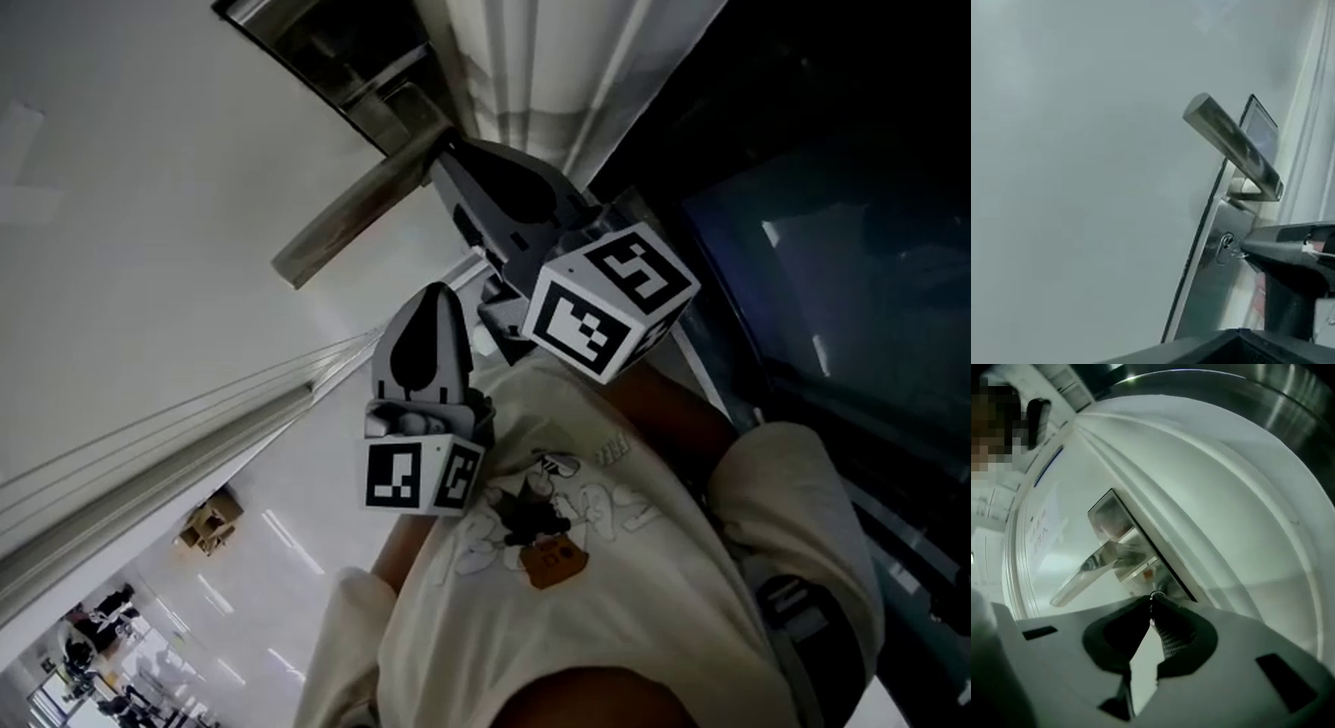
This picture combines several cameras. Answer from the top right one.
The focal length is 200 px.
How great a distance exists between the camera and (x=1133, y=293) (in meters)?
0.172

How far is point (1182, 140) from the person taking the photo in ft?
0.688

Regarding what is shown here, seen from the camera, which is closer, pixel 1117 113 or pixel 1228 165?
pixel 1117 113

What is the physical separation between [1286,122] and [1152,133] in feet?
0.790

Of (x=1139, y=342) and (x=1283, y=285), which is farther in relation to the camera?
(x=1139, y=342)

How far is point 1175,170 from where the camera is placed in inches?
8.03

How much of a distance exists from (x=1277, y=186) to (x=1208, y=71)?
0.159 metres

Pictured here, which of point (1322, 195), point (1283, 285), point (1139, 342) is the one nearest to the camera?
point (1283, 285)

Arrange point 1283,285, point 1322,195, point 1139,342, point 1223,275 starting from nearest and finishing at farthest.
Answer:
1. point 1283,285
2. point 1139,342
3. point 1223,275
4. point 1322,195

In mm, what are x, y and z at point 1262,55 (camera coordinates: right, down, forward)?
(153, -216, 278)

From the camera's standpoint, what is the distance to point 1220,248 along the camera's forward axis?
0.681ft

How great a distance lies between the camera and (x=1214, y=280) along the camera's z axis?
0.200 m

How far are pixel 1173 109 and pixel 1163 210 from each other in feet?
0.335

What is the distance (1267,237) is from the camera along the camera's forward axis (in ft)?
0.479

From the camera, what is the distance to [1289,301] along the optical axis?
0.401 ft

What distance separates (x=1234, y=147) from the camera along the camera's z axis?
0.506 ft

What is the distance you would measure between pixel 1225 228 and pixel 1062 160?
0.174 metres

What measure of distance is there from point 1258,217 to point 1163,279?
15.3cm

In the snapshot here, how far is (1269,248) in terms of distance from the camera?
0.136 meters

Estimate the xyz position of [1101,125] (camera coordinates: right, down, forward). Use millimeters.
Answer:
(-44, -48, 179)

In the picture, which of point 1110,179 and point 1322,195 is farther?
point 1322,195

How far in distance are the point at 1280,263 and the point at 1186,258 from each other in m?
0.101

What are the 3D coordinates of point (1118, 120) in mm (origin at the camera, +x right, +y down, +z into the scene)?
(-31, -53, 185)
